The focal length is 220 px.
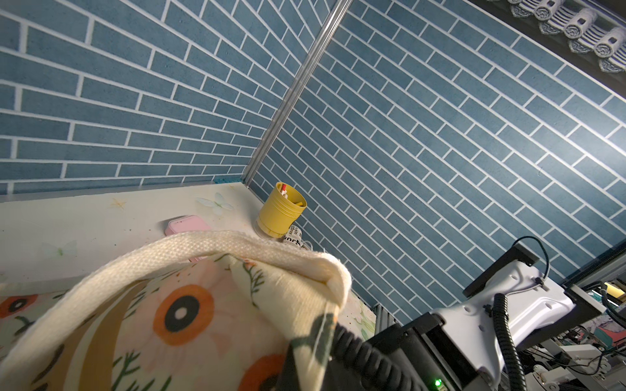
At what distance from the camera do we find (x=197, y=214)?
585mm

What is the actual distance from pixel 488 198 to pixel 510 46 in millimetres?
388

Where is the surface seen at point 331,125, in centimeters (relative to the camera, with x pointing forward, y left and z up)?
(79.0, -9.3, 28.2)

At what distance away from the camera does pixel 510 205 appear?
0.641 m

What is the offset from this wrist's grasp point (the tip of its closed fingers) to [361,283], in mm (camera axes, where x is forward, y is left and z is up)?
(748, -213, -218)

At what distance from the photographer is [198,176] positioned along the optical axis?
712mm

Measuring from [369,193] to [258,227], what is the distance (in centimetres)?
40.0

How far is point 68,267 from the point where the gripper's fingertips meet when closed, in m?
0.435

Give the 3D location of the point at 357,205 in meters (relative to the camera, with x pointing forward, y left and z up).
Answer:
(0.802, -0.187, 0.012)

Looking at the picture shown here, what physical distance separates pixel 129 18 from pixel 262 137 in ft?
1.686

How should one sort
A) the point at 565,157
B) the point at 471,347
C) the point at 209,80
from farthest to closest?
1. the point at 565,157
2. the point at 209,80
3. the point at 471,347

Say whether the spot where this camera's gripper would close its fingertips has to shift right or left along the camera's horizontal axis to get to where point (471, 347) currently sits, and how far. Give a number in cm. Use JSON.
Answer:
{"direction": "right", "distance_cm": 14.5}

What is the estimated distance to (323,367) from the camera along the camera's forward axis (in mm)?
68

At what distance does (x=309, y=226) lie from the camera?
2.896ft

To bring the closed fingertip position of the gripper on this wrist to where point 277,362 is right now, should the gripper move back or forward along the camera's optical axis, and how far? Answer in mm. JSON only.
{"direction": "back", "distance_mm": 17}

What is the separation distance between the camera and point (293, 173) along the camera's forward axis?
873mm

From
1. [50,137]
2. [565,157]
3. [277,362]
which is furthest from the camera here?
[565,157]

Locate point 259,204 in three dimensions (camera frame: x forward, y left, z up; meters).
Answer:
(0.820, 0.175, 0.016)

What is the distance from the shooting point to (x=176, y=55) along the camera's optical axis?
0.433 metres

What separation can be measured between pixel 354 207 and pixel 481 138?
0.422 m

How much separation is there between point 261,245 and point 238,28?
575mm

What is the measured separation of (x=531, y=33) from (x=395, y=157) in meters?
0.423

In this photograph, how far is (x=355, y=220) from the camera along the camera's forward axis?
81.2 centimetres

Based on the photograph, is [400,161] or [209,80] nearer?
[209,80]

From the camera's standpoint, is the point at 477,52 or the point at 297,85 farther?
the point at 297,85

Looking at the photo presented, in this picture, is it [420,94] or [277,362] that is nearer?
[277,362]

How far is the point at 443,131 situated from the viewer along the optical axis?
26.41 inches
